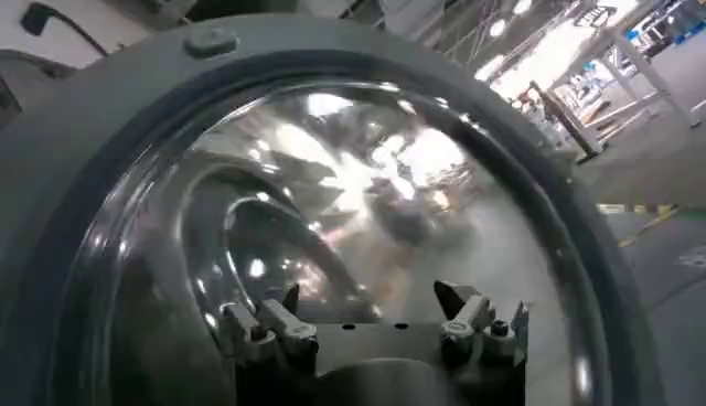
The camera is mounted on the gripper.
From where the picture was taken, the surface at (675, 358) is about 53.5 centimeters away.
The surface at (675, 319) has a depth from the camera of 60.0 centimeters.
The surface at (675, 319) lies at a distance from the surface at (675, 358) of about 9.5 centimeters.
